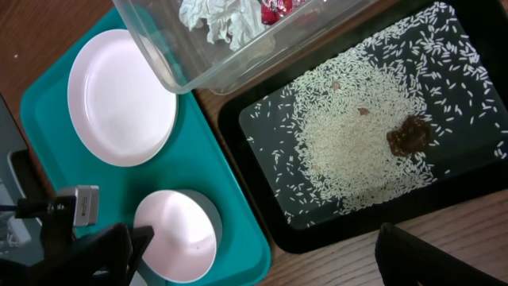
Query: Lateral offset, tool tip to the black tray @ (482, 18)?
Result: 8.4in right
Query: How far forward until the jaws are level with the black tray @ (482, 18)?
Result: ~7.6in
